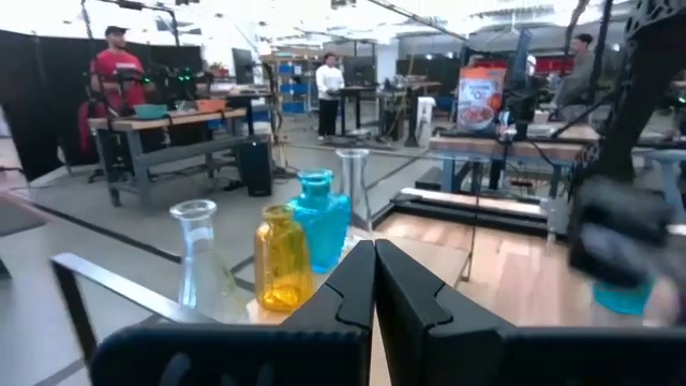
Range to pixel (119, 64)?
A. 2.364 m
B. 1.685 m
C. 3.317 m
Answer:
C.
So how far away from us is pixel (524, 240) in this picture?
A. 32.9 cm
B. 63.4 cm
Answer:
B.
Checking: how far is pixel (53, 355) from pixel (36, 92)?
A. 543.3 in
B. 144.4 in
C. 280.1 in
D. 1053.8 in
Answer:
B.
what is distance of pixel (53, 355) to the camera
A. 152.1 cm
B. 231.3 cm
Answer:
A.
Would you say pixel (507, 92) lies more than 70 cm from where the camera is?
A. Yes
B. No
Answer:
A.
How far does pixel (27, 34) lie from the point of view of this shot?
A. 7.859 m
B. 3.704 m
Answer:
B.
